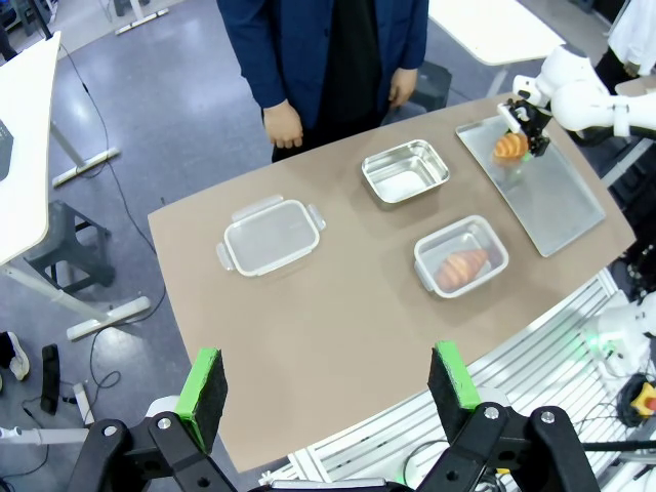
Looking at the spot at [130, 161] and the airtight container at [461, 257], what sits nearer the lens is the airtight container at [461, 257].
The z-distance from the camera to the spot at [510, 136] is 86.9 centimetres.
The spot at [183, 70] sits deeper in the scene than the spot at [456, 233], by 146.1 centimetres.
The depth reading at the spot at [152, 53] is 231.3 centimetres.
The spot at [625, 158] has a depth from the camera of 147.5 centimetres.
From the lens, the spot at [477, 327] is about 72.0 centimetres away.
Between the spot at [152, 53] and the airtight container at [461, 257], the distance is 270.9 centimetres.
